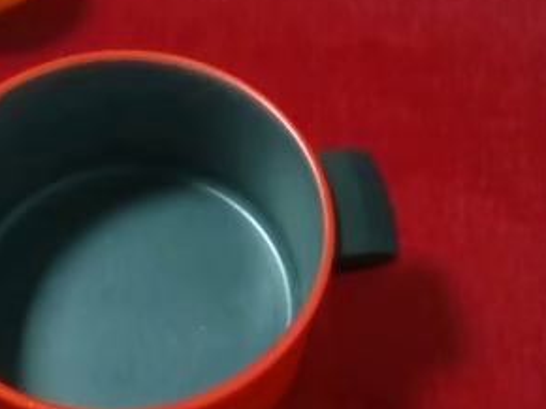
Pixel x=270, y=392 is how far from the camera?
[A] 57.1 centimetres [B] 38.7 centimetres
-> B
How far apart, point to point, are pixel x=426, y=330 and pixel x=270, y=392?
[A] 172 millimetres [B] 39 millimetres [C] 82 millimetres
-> C
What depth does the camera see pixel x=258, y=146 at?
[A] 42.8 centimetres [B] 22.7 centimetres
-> A
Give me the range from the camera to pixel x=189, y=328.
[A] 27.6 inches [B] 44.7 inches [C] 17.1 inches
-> C
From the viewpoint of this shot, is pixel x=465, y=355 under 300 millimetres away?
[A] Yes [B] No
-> B
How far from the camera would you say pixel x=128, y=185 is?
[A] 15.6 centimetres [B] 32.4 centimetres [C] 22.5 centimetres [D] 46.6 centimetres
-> D
